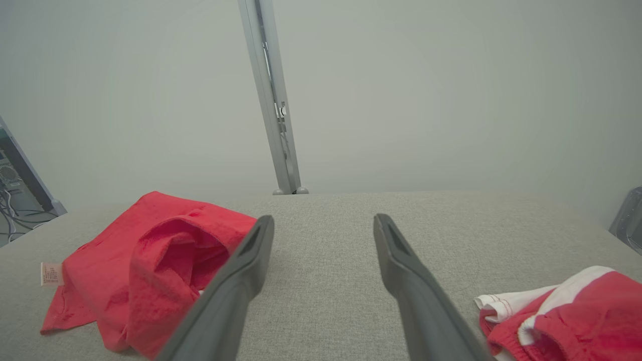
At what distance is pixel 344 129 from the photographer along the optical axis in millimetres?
683

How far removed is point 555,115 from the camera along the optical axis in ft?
1.90

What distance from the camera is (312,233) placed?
35.4 centimetres

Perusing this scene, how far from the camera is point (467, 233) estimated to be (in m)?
0.32

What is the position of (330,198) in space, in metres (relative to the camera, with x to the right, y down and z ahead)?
(0.020, -0.004, 0.466)

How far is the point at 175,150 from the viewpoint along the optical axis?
78.3 cm

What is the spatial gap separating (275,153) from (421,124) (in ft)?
1.37

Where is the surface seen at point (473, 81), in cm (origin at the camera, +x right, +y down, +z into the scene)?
(36.6, -28.5, 57.6)

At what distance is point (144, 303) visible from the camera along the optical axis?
0.624 feet

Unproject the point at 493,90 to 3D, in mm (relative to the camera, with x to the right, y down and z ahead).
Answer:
(417, -266, 578)

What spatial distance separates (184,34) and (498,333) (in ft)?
2.71

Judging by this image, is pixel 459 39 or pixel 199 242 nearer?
pixel 199 242

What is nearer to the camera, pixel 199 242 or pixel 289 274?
pixel 199 242

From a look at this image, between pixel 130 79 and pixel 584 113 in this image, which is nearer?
pixel 584 113

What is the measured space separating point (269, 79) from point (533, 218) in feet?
2.10

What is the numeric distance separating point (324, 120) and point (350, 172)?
0.17 m

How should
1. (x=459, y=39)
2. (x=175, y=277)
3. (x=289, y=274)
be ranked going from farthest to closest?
(x=459, y=39), (x=289, y=274), (x=175, y=277)

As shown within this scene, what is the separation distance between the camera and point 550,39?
19.99 inches

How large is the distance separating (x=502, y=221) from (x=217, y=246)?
0.38m

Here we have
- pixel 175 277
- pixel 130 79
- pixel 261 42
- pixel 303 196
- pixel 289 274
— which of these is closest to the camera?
pixel 175 277

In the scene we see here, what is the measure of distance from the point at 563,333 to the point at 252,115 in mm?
723

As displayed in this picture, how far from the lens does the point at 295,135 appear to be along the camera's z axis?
2.348ft

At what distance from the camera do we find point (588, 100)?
0.55 metres
